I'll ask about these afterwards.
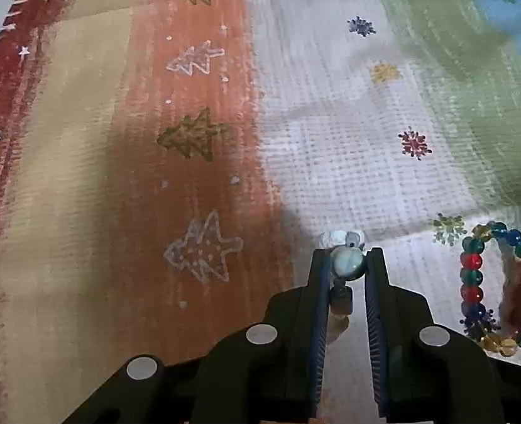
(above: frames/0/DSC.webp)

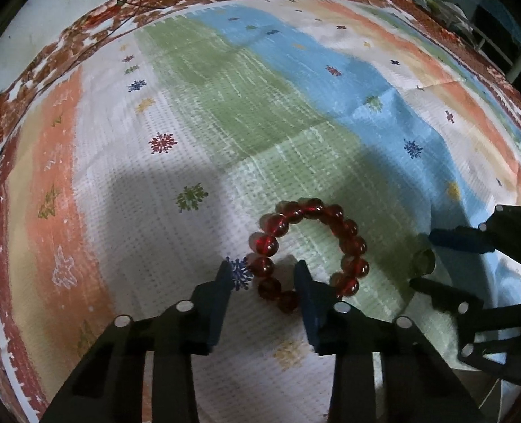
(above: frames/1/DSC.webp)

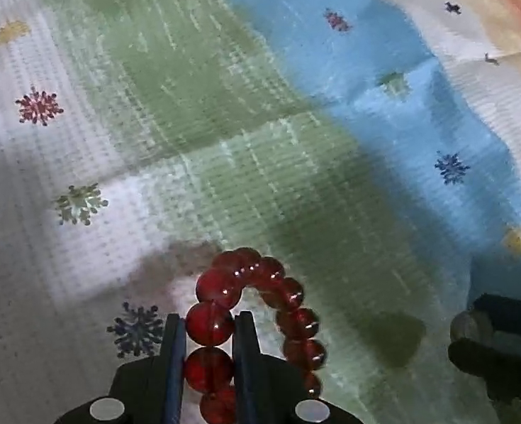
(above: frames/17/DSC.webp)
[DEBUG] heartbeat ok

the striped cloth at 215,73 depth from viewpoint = 0.223 metres
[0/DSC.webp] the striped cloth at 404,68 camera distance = 0.250 metres
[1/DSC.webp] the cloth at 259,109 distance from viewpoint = 0.167 metres
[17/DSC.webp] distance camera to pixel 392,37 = 0.273 metres
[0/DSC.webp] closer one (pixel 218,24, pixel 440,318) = pixel 440,318
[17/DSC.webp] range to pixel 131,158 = 0.187 metres
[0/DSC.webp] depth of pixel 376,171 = 0.214 metres
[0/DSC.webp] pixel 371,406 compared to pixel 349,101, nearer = pixel 371,406
